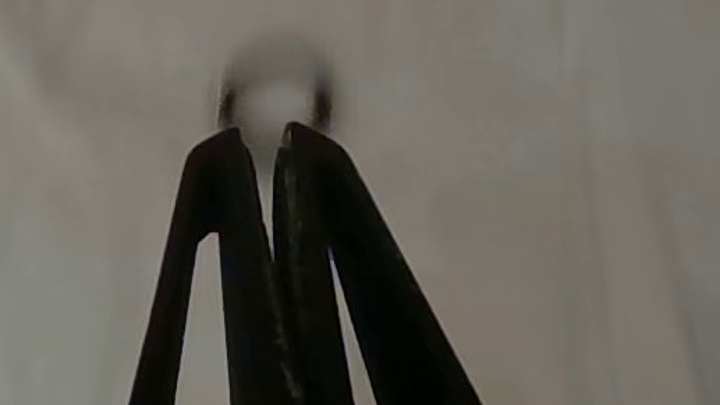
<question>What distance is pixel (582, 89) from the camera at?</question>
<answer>438 millimetres.</answer>
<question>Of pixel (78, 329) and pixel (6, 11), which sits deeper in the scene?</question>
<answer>Pixel (6, 11).</answer>
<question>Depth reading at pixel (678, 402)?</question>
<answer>337 millimetres.</answer>
